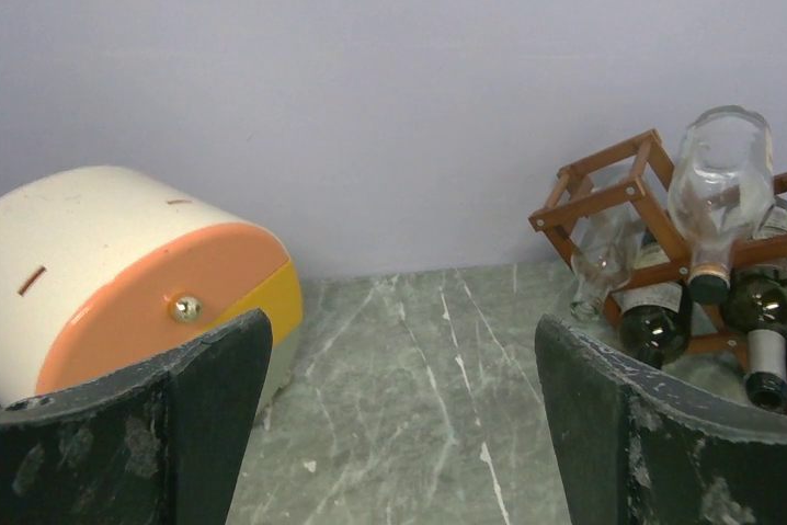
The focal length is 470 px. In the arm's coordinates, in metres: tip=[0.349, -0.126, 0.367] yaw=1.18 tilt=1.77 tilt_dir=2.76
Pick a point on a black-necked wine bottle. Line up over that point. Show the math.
Black-necked wine bottle: pixel (656, 305)
Going straight down, the gripper lands: below the image
Gap right in the image ≈ 0.271 m
Gap up in the image ≈ 0.260 m
Image right, in the arm's axes = (cos(yaw), sin(yaw)) = (cos(1.18), sin(1.18)) = (0.381, 0.925)
Image up, in the arm's axes = (-sin(yaw), cos(yaw)) = (-0.925, 0.381)
Move = gap right · image right + gap up · image up = 0.271 · (0.381, 0.925) + 0.260 · (-0.925, 0.381) = (-0.137, 0.350) m
Target = tip + move = (0.349, -0.126) + (-0.137, 0.350) = (0.212, 0.224) m
Distance to move = √((-0.137)² + 0.350²) = 0.376 m
Already lined up (within 0.02 m)? 0.376 ≥ 0.02, so no
